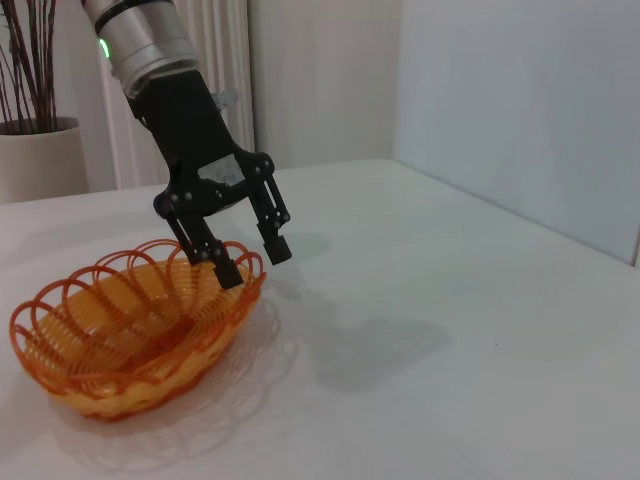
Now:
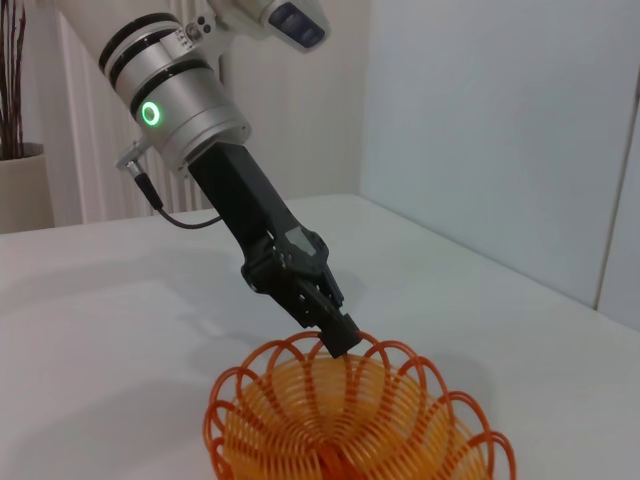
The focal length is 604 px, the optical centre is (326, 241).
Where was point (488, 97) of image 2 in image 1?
[525, 54]
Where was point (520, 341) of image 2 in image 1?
[556, 293]
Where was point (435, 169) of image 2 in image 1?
[469, 129]
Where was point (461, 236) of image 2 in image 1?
[495, 196]
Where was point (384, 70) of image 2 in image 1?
[417, 31]
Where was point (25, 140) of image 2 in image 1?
[58, 114]
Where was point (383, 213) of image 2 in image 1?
[416, 176]
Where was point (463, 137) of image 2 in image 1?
[498, 96]
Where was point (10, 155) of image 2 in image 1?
[44, 129]
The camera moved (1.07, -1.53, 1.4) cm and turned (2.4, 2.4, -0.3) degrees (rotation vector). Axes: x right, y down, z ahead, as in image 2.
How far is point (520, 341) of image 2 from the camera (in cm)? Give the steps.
Same point in image 1: (556, 293)
Lens distortion: small
Corrected for the turn = (556, 293) rotated by (-2.4, -2.4, 0.3) degrees = (528, 319)
Parallax in y = 319 − 341 = -22 px
Pixels from centre = 319 − 241 = 78 px
Depth = (focal length × move down − pixels from centre × move ahead) / parallax = (604 × (-1.53) − 78 × 1.4) / (-22) = (-924.12 − 109.2) / (-22) = -1033.32 / (-22) = 47.0 cm
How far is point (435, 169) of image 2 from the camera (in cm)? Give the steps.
Same point in image 1: (469, 129)
Lens distortion: small
Corrected for the turn = (469, 129) rotated by (-2.4, -2.4, 0.3) degrees = (442, 157)
Parallax in y = 157 − 169 = -12 px
Pixels from centre = 157 − 241 = -84 px
Depth = (focal length × move down − pixels from centre × move ahead) / parallax = (604 × (-1.53) − (-84) × 1.4) / (-12) = (-924.12 − (-117.6)) / (-12) = -806.52 / (-12) = 67.2 cm
